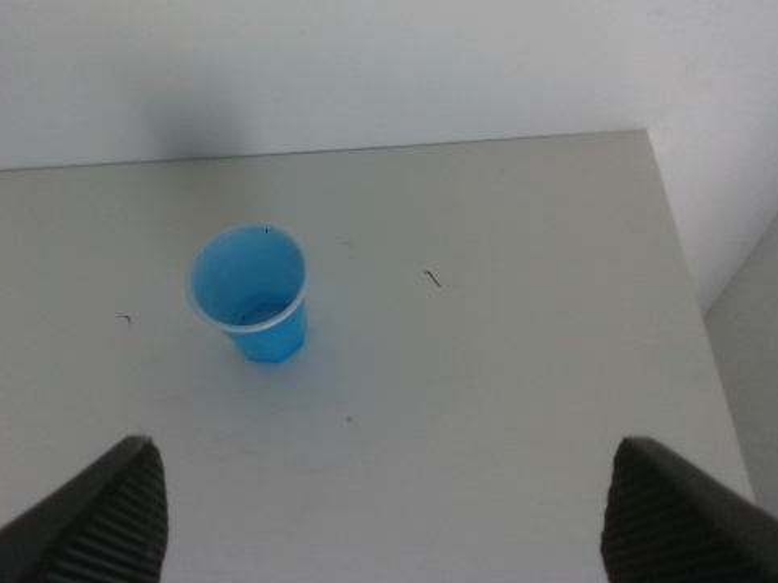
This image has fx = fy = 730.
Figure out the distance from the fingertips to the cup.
approximately 13.9 inches
